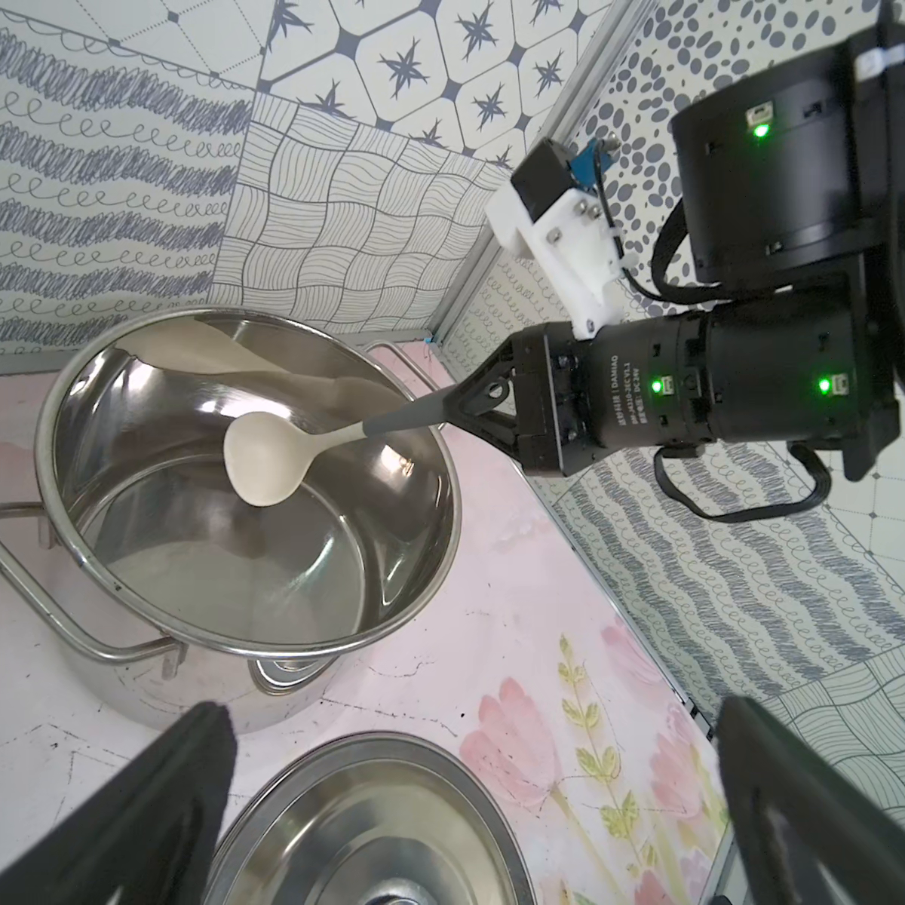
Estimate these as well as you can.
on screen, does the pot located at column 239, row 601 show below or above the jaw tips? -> above
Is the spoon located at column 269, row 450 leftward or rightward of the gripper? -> left
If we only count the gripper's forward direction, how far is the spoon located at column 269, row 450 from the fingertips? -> 33.0 centimetres
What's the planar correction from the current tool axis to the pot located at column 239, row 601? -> 19.9 centimetres to the left; 22.0 centimetres down
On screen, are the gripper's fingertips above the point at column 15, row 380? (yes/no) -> no
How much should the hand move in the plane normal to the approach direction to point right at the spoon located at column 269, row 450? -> 17.9 centimetres to the left; 12.0 centimetres down
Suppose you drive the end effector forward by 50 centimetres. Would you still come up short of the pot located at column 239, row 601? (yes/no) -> no
